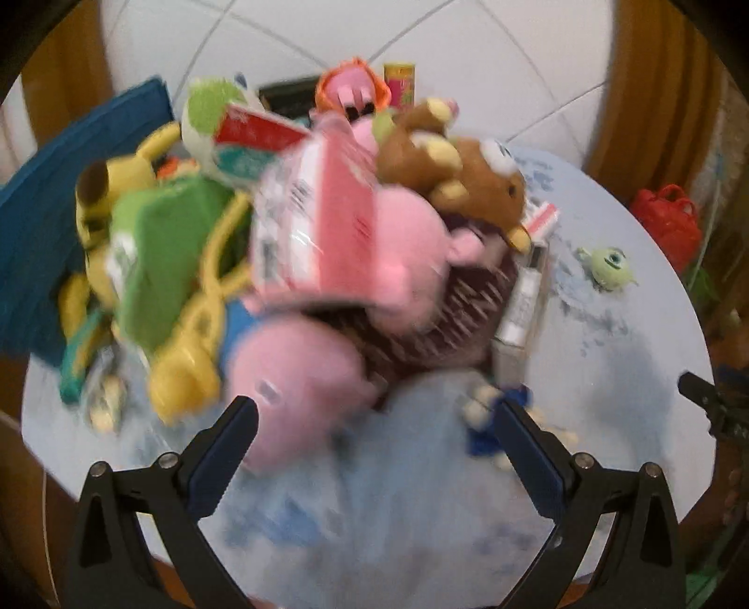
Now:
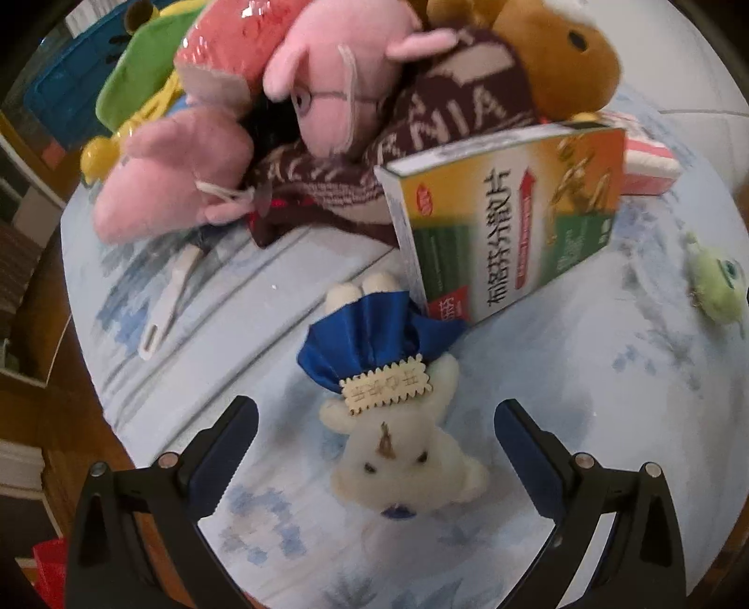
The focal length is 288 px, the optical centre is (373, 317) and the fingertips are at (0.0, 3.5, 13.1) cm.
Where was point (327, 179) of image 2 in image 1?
[431, 351]
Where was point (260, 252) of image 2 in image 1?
[384, 415]
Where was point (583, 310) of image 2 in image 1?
[559, 340]
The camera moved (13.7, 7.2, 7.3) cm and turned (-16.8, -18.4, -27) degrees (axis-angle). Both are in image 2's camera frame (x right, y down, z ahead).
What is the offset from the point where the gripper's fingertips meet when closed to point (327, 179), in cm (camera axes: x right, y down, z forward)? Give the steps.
In image 1: (431, 351)
Lens distortion: small
Without the rotation = (431, 351) rotated by (16.8, 18.4, 27) degrees = (529, 316)
Shift in x = 529 − 327 = 202 px
Pixels from centre = 529 − 373 = 156 px
Depth = (focal length × move right − pixels from centre × move ahead) ÷ shift = (288 × 13.7 − 156 × 7.3) ÷ 202 = (3945.6 − 1138.8) ÷ 202 = 2806.8 ÷ 202 = 13.9 cm
Right of the camera ≈ -2.4 cm
Down from the camera ≈ -7.3 cm
From the fingertips = (right, down, depth) − fingertips = (-2.4, -7.3, 13.9) − (0.0, 3.5, 13.1) = (-2.4, -10.8, 0.8) cm
Between the fingers? no
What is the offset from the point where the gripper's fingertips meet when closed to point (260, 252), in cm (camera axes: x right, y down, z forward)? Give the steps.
In image 1: (384, 415)
Lens distortion: small
Without the rotation = (384, 415) rotated by (16.8, 18.4, 27) degrees = (448, 347)
Shift in x = 448 − 260 = 188 px
Pixels from centre = 448 − 373 = 75 px
Depth = (focal length × move right − pixels from centre × move ahead) ÷ shift = (288 × 13.7 − 75 × 7.3) ÷ 188 = (3945.6 − 547.5) ÷ 188 = 3398.1 ÷ 188 = 18.1 cm
Right of the camera ≈ -7.7 cm
Down from the camera ≈ -4.4 cm
From the fingertips = (right, down, depth) − fingertips = (-7.7, -4.4, 18.1) − (0.0, 3.5, 13.1) = (-7.7, -7.9, 5.0) cm
Between the fingers? no
